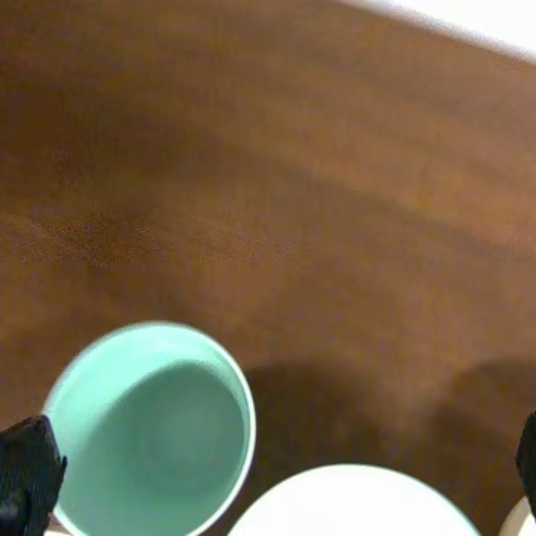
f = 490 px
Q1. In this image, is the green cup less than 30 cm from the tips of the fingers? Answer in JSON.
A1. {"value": true}

